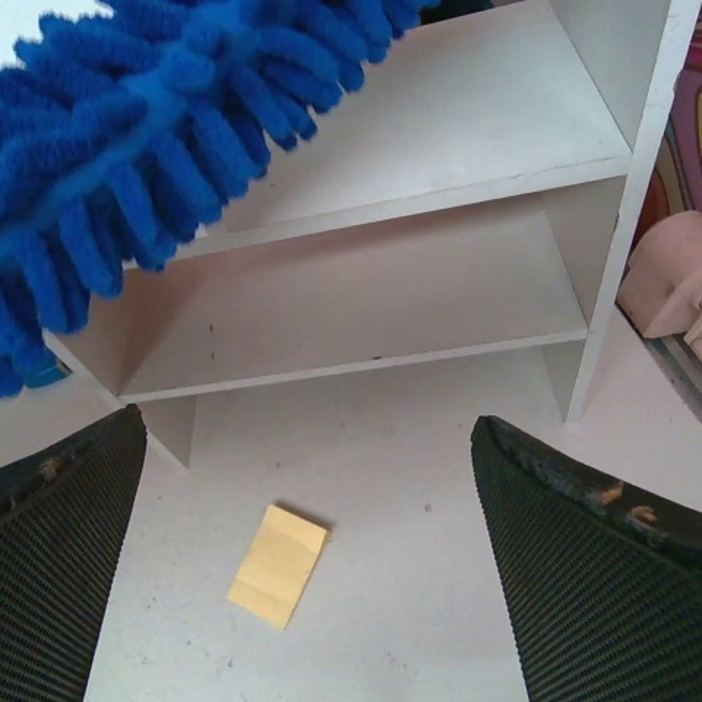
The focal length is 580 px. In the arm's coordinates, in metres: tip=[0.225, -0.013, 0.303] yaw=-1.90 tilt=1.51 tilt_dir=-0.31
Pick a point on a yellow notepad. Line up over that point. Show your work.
Yellow notepad: at (278, 563)
Going straight down, the gripper lands at: (418, 639)
Error right in the picture ≈ -0.097 m
Error up in the picture ≈ 0.053 m
Picture right, in the arm's axes = (cos(yaw), sin(yaw)) = (cos(-1.90), sin(-1.90)) = (-0.323, -0.946)
Picture up, in the arm's axes = (-sin(yaw), cos(yaw)) = (0.946, -0.323)
Move = error right × picture right + error up × picture up = -0.097 × (-0.323, -0.946) + 0.053 × (0.946, -0.323) = (0.081, 0.075) m
Target = tip + move = (0.225, -0.013) + (0.081, 0.075) = (0.306, 0.062) m
Distance to move = √(0.081² + 0.075²) = 0.110 m
Already lined up (within 0.02 m)? 0.110 ≥ 0.02, so no
